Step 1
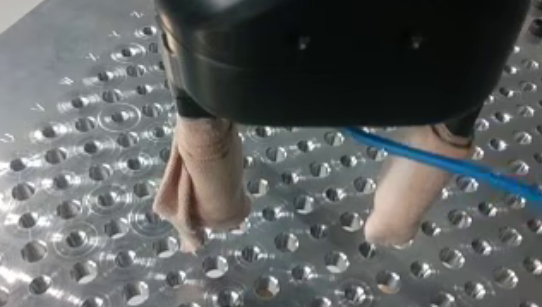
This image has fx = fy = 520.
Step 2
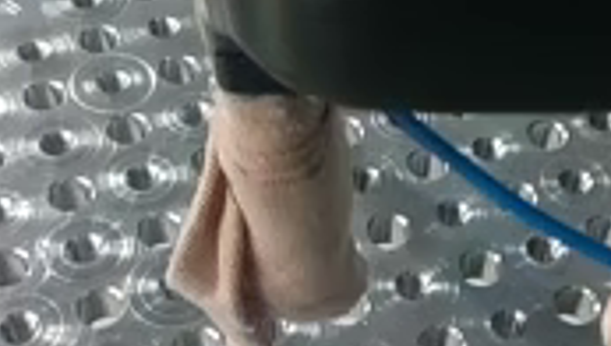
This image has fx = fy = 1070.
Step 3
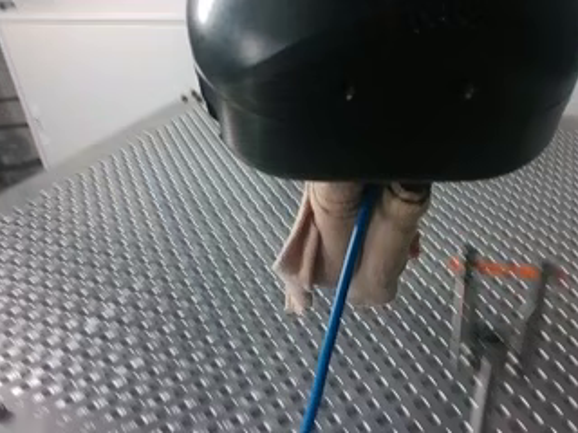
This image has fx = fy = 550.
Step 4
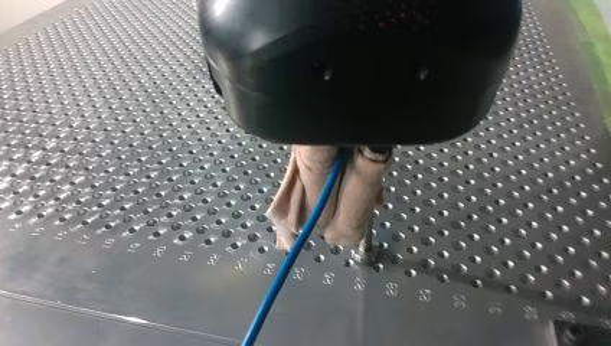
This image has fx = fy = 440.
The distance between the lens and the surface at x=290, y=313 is 26 centimeters.
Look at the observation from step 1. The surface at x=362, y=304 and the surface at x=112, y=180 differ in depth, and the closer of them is the surface at x=362, y=304.
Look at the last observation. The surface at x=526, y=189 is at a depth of 34 centimeters.
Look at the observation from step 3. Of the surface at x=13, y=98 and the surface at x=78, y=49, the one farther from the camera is the surface at x=13, y=98.
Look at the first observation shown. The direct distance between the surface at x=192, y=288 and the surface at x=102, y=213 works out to 5 centimeters.
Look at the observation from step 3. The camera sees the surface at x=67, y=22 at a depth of 161 centimeters.
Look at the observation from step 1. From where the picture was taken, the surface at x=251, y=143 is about 23 centimeters away.
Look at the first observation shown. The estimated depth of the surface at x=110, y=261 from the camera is 19 centimeters.
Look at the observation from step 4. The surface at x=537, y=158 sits 36 centimeters from the camera.
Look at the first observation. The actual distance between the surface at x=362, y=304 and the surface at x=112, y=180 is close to 11 centimeters.
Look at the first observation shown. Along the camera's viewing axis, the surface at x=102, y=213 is 20 centimeters out.
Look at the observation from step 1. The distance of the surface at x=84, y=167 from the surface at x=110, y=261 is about 5 centimeters.
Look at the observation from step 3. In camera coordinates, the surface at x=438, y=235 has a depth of 52 centimeters.
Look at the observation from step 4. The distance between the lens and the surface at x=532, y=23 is 59 centimeters.
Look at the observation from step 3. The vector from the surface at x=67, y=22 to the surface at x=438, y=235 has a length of 144 centimeters.
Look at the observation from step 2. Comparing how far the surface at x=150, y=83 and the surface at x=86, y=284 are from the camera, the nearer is the surface at x=86, y=284.
